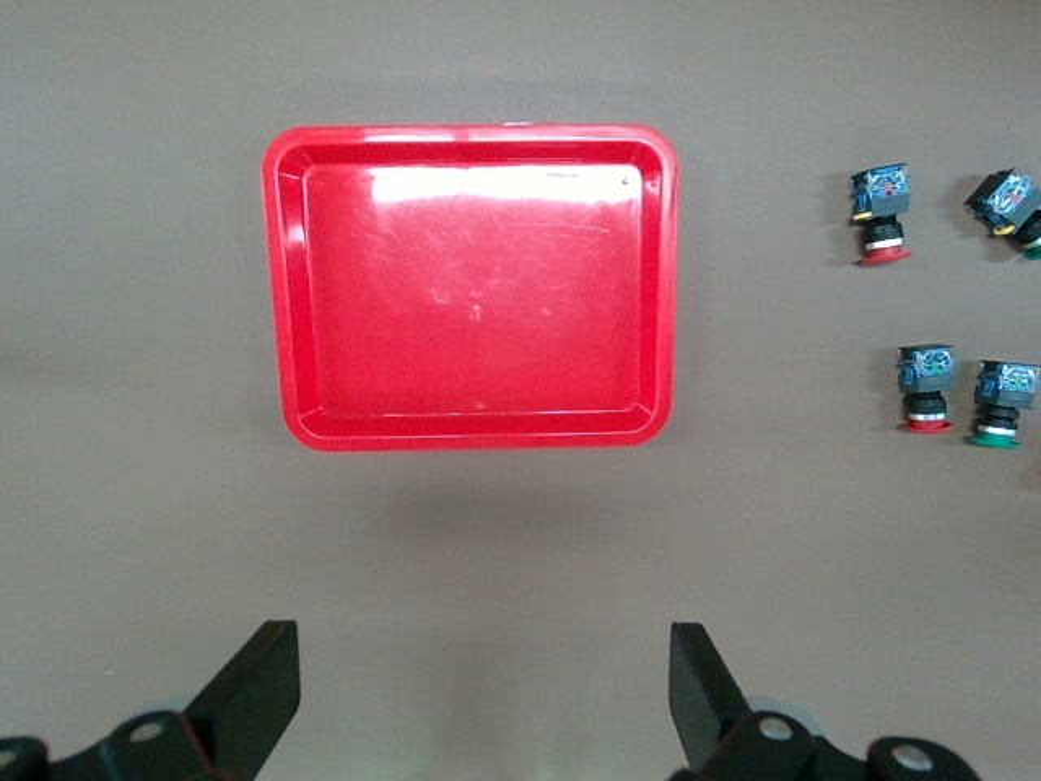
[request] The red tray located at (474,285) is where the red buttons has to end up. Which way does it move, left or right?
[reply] left
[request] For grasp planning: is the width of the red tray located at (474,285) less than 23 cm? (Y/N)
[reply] N
